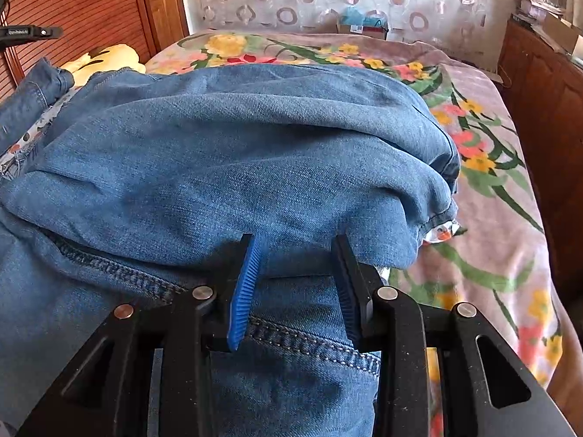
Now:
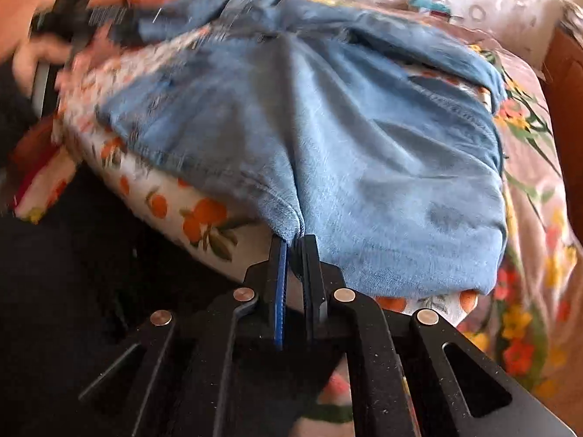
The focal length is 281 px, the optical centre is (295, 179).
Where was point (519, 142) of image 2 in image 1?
[482, 197]
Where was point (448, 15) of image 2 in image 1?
[384, 30]
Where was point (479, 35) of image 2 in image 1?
[421, 48]
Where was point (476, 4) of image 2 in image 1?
[416, 11]
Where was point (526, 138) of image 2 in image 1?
[491, 187]
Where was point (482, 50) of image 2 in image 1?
[424, 67]
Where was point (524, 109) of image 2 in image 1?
[485, 141]
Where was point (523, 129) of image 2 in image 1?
[487, 173]
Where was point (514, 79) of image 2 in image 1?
[468, 98]
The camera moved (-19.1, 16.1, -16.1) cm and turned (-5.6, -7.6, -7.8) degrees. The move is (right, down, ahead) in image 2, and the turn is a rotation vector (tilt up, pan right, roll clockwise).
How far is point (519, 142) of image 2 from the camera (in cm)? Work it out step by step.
Same point in image 1: (482, 197)
Lens distortion: too large to triangulate
Depth by eye ≈ 61.2 cm
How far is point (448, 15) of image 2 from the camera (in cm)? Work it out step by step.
Same point in image 1: (384, 30)
Lens distortion: too large to triangulate
Depth by eye ≈ 157.2 cm
